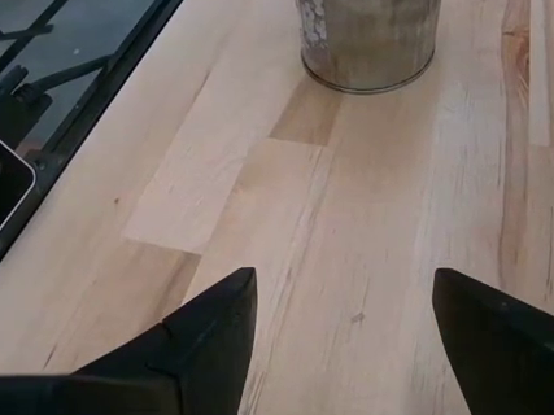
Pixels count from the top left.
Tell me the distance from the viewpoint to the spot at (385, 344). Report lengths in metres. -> about 0.155 metres
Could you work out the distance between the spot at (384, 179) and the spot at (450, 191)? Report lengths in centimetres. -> about 3.0 centimetres
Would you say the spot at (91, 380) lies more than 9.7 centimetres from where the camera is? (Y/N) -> N
